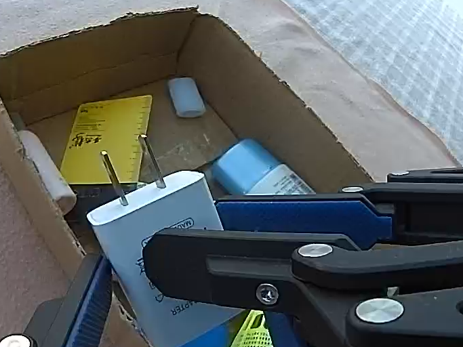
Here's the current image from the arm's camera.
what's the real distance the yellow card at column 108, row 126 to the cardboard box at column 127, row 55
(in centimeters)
5.4 cm

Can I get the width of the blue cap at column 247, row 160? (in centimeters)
3.8 cm

